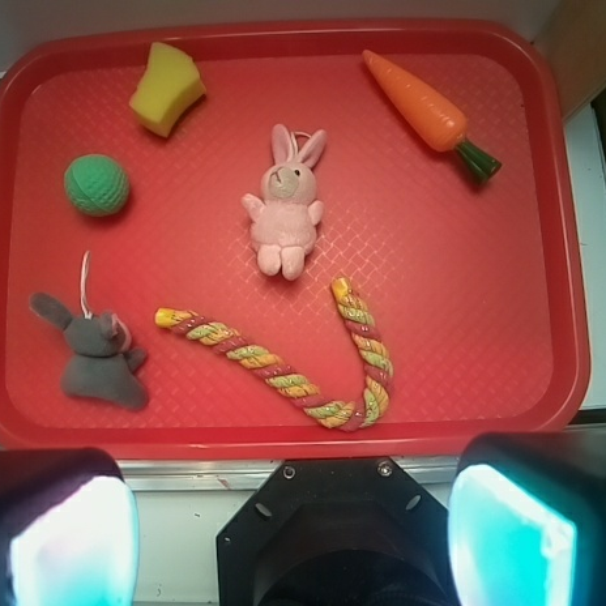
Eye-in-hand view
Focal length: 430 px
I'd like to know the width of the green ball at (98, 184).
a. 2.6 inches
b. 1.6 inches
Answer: b
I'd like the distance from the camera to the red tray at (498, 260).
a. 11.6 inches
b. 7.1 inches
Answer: a
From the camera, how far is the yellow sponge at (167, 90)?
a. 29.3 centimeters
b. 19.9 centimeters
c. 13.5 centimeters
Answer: a
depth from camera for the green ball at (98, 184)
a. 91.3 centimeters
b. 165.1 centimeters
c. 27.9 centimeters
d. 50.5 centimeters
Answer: c
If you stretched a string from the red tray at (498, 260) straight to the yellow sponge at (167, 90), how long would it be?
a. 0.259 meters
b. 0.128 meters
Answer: a
